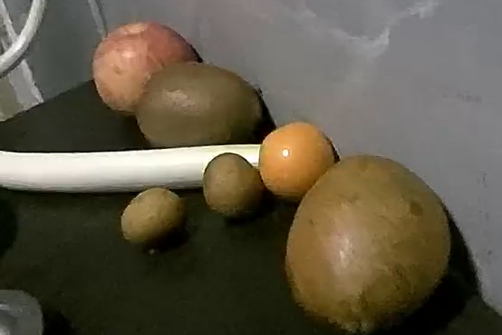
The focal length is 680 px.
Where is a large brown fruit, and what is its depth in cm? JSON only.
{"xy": [366, 256], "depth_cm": 20.7}
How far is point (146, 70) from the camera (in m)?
0.38
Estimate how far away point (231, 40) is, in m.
0.35
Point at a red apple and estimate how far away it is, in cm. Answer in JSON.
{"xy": [139, 64], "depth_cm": 38.0}
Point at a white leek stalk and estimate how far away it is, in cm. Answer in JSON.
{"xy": [80, 167], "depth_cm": 33.4}
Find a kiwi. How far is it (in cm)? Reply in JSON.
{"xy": [198, 102], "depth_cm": 32.6}
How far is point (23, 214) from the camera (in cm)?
34.5
